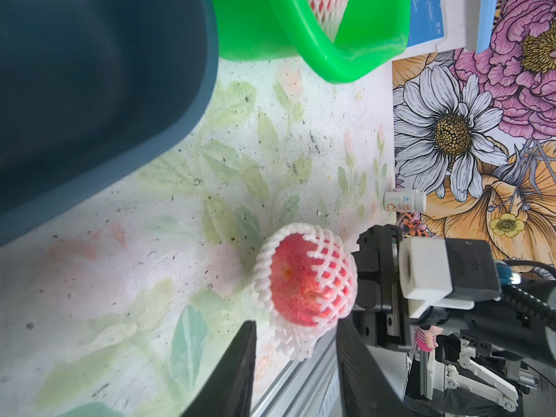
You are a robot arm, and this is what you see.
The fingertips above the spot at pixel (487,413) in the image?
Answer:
Yes.
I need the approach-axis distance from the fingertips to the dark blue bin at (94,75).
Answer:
Around 6.0 cm forward.
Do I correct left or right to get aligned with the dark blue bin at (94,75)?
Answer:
Left, judging by the image.
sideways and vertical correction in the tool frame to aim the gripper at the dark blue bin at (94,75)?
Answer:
It's 9.6 cm left and 8.8 cm up in the gripper's frame.
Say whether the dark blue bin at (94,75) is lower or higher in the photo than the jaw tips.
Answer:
The dark blue bin at (94,75) is higher in the photo.
